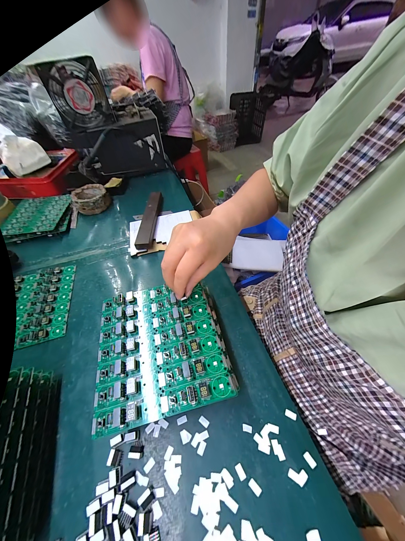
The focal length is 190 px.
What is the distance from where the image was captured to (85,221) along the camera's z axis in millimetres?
475

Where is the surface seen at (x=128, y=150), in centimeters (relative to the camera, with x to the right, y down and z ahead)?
(-21.0, -33.9, 54.3)

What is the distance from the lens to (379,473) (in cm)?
25.2

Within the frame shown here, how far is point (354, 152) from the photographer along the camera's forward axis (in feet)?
0.558

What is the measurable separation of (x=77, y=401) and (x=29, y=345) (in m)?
0.124

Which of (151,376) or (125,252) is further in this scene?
(125,252)

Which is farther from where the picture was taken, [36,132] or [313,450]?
[36,132]

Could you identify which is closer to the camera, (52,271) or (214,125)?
(52,271)

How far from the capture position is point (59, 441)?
0.713 feet

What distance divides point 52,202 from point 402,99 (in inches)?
24.98

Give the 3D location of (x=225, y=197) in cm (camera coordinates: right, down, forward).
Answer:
(14.3, -45.4, 120.0)

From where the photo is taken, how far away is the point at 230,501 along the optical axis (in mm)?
180

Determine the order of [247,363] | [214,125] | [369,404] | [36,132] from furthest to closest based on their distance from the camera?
[214,125] → [36,132] → [247,363] → [369,404]

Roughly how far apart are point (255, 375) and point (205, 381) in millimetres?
82

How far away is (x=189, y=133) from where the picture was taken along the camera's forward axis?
4.038ft

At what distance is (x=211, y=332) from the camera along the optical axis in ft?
0.744

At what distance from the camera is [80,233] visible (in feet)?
1.457

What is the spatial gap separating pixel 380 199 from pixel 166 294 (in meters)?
0.241

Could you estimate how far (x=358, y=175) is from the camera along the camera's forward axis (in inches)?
6.83

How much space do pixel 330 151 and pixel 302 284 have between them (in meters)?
0.138

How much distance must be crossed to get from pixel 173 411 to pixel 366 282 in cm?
20.4

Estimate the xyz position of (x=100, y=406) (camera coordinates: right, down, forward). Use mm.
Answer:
(-100, 134, 189)

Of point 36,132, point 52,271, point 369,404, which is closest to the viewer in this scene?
point 369,404
